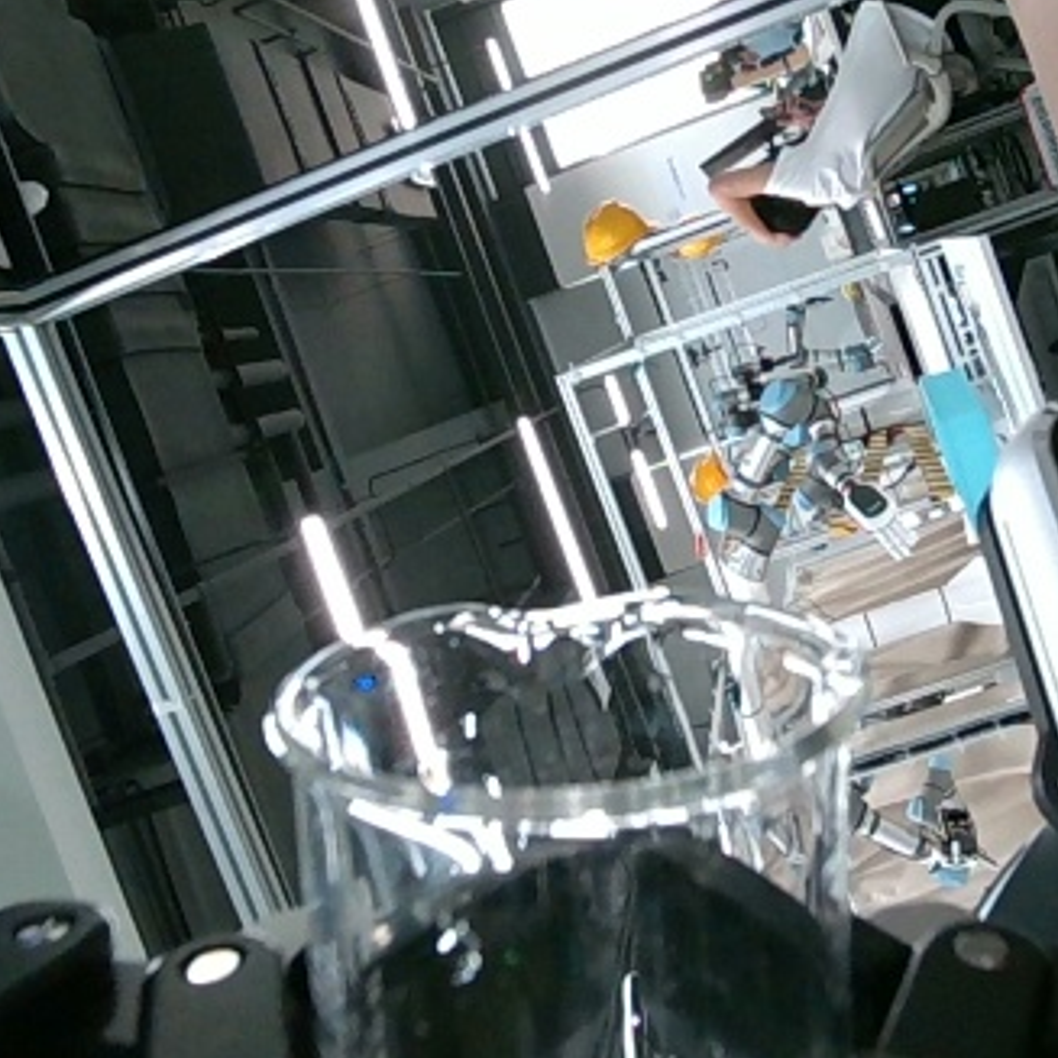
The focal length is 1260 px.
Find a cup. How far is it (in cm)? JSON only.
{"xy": [574, 816], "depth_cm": 9.0}
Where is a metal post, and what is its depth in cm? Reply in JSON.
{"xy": [108, 522], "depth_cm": 143.4}
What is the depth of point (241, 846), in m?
1.42
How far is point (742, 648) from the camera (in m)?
0.13
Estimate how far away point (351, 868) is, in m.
0.09
